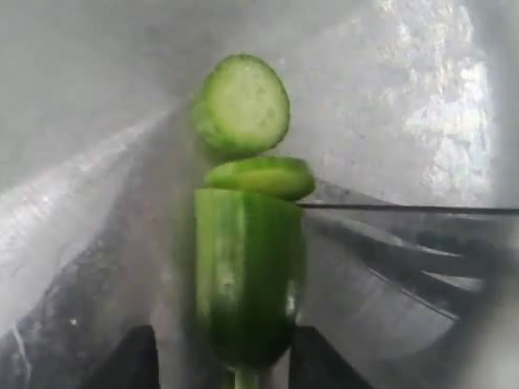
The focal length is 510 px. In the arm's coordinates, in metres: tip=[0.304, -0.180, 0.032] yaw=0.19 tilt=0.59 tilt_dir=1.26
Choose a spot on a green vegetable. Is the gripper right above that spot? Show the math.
Green vegetable: at (249, 275)
Going straight down, the gripper lands at: (223, 364)
Offset right in the picture ≈ 0.000 m
Offset up in the picture ≈ 0.020 m
Picture right, in the arm's axes = (cos(yaw), sin(yaw)) = (cos(0.19), sin(0.19)) = (0.982, 0.189)
Picture up, in the arm's axes = (-sin(yaw), cos(yaw)) = (-0.189, 0.982)
Move = offset right × picture right + offset up × picture up = 0.000 × (0.982, 0.189) + 0.020 × (-0.189, 0.982) = (-0.004, 0.020) m
Target = tip + move = (0.304, -0.180) + (-0.004, 0.020) = (0.300, -0.160) m
Distance to move = √((-0.004)² + 0.020²) = 0.02040 m
Lined up (within 0.02 m)? 0.02040 ≥ 0.02, so no
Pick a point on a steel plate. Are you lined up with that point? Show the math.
Steel plate: at (31, 124)
Going straight down, the gripper lands at: (223, 364)
Offset right in the picture ≈ -0.045 m
Offset up in the picture ≈ 0.058 m
Picture right, in the arm's axes = (cos(yaw), sin(yaw)) = (cos(0.19), sin(0.19)) = (0.982, 0.189)
Picture up, in the arm's axes = (-sin(yaw), cos(yaw)) = (-0.189, 0.982)
Move = offset right × picture right + offset up × picture up = -0.045 × (0.982, 0.189) + 0.058 × (-0.189, 0.982) = (-0.055, 0.048) m
Target = tip + move = (0.304, -0.180) + (-0.055, 0.048) = (0.249, -0.132) m
Distance to move = √((-0.055)² + 0.048²) = 0.073 m
Lined up (within 0.02 m)? 0.073 ≥ 0.02, so no
